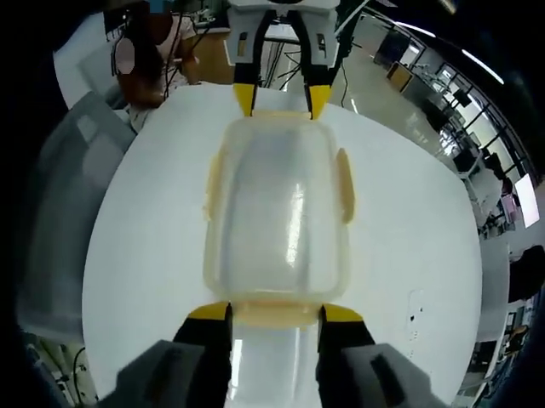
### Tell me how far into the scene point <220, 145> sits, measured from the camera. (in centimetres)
approx. 28.1 centimetres

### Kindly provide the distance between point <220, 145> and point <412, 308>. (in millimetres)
approx. 461 millimetres

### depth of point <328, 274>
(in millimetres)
approx. 230 millimetres

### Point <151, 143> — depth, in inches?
approx. 10.4 inches

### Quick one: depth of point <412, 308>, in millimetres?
approx. 228 millimetres

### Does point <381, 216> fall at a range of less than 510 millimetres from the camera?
yes

